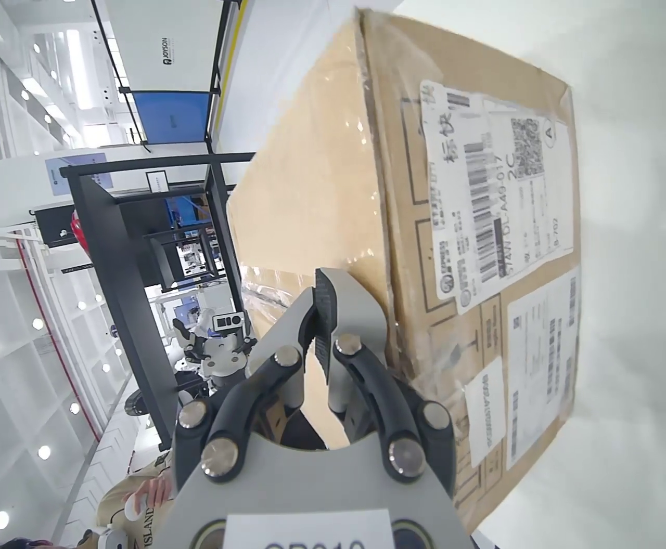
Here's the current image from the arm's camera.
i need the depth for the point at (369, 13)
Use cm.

It's roughly 9.4 centimetres from the lens.

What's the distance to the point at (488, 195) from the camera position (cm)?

Its depth is about 12.7 centimetres.

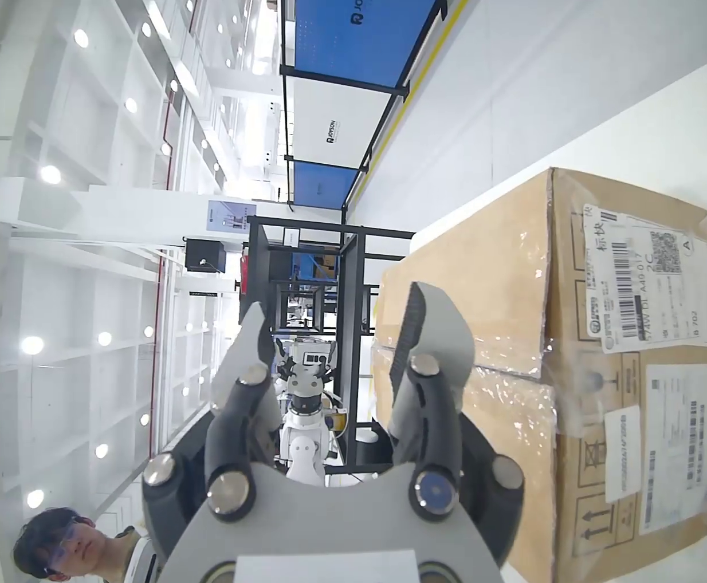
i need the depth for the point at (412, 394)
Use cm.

It's roughly 8.1 centimetres from the lens.

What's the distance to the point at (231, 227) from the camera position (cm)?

Its depth is about 298.1 centimetres.

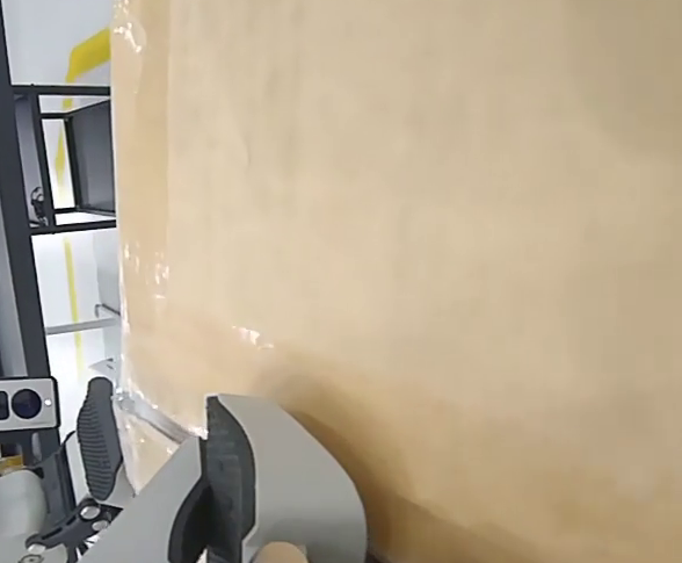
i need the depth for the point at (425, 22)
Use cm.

It's roughly 9.8 centimetres from the lens.

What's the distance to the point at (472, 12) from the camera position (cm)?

Its depth is about 9.2 centimetres.

